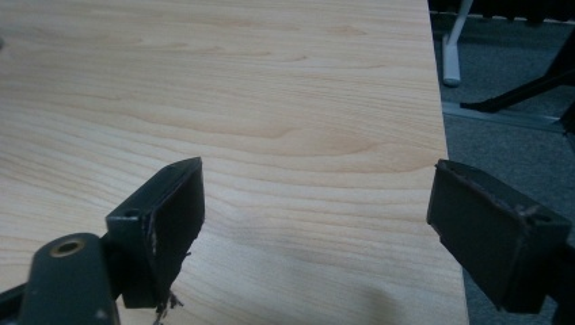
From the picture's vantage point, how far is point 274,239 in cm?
13.7

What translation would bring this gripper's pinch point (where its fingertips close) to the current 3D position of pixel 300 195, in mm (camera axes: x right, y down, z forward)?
(-2, 11, 41)

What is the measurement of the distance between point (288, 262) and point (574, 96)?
1.64 metres

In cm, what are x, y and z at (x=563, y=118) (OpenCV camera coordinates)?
(103.4, -16.4, 109.6)

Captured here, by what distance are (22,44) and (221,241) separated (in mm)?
321

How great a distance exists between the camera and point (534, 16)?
1740 mm

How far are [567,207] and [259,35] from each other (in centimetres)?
105.3

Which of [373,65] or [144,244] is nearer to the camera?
[144,244]

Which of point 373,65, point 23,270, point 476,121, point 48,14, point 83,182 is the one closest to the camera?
point 23,270

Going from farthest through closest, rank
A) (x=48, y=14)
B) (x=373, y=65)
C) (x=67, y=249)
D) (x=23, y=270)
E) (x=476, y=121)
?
(x=476, y=121), (x=48, y=14), (x=373, y=65), (x=23, y=270), (x=67, y=249)

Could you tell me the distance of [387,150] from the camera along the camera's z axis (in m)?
0.17

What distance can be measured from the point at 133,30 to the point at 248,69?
0.16m

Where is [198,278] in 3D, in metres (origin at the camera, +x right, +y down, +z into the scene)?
(-0.037, 0.049, 0.125)

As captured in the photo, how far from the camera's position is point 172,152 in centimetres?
17.8

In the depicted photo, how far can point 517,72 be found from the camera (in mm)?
1385

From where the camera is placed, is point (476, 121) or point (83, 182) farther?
point (476, 121)

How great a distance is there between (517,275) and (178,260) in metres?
0.08

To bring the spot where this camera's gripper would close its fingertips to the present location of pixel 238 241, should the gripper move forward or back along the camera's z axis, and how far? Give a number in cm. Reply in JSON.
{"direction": "forward", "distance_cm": 2.4}

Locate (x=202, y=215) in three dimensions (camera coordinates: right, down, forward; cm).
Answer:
(-2.8, 1.8, 9.8)

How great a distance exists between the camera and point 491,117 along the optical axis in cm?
115.6

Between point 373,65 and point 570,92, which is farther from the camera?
point 570,92

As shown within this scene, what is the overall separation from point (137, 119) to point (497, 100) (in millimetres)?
1308

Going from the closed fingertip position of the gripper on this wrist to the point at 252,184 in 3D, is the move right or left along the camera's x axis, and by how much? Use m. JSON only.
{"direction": "left", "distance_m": 0.027}

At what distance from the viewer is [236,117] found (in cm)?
20.1

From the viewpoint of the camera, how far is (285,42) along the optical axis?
0.28m

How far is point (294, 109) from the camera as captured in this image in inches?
8.10

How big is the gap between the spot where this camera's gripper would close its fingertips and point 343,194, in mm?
47
